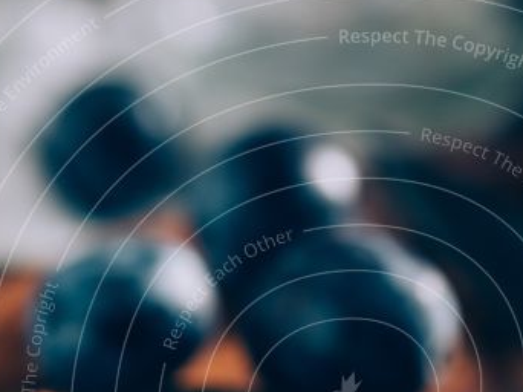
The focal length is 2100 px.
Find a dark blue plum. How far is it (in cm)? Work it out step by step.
Pixel: (349, 326)
Endpoints: (240, 331), (459, 322)
Size in the image = √((459 − 240)² + (331 − 322)²) = 219 px
Real size ≈ 4.8 cm
Distance from the camera = focal length × real size / size in the image = 2100 × 4.8 / 219 = 46.0 cm
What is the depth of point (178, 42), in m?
0.607
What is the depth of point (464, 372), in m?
0.494
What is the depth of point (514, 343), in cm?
49.9
